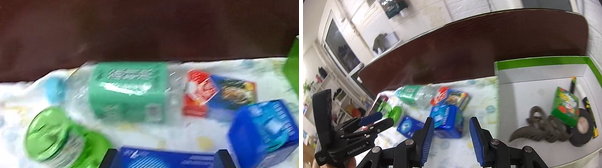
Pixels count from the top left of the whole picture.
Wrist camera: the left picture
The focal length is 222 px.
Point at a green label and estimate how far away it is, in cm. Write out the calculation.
Location: (126, 90)
Endpoints: (87, 92), (167, 92)
Apparent span = 167 − 87 = 80 px
Physical span ≈ 7.8 cm
Distance = focal length × physical span / apparent span = 222 × 7.8 / 80 = 21.6 cm
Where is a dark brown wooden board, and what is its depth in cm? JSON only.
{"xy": [141, 7], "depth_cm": 21.6}
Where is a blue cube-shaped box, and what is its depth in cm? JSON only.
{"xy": [266, 137], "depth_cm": 17.8}
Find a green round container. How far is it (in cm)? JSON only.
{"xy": [54, 141], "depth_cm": 13.7}
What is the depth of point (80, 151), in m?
0.154
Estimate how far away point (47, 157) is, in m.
0.131
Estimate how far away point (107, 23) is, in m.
0.222
